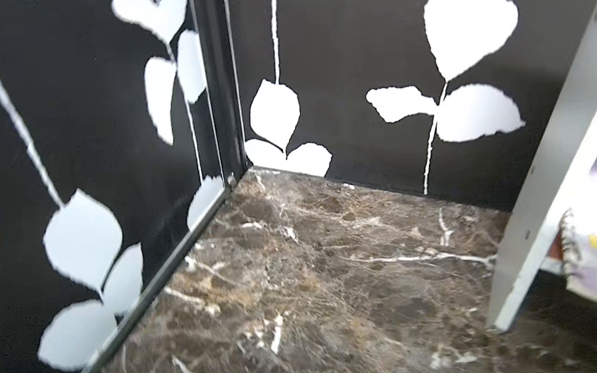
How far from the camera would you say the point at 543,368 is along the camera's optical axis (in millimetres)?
305

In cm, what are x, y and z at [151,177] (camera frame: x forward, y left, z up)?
(46.6, 16.7, 0.7)

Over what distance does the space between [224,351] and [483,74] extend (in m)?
0.41

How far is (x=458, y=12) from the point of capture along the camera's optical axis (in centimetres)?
42.6

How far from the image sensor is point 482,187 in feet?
1.69

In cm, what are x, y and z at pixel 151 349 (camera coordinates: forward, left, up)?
(34.7, 13.1, -14.0)

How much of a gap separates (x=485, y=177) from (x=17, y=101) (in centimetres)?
50.6

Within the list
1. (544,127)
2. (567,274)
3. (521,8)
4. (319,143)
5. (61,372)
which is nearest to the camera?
(567,274)

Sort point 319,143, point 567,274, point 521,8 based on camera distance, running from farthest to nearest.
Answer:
point 319,143 → point 521,8 → point 567,274

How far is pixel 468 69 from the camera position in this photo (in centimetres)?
44.9

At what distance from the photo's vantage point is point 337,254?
0.43 metres

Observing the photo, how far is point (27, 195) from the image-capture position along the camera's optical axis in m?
0.33

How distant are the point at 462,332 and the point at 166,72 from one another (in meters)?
0.42

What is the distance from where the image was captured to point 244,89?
568 millimetres

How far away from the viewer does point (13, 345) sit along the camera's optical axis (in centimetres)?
32.3

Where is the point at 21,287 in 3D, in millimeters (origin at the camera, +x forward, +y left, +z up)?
(329, 223, -79)

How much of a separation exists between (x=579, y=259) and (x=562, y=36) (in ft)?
0.90

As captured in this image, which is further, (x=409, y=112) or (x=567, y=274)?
(x=409, y=112)

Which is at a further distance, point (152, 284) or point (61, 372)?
point (152, 284)

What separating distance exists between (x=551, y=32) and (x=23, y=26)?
0.49m

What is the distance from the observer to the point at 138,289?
450 millimetres

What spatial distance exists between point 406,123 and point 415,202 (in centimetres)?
10.0
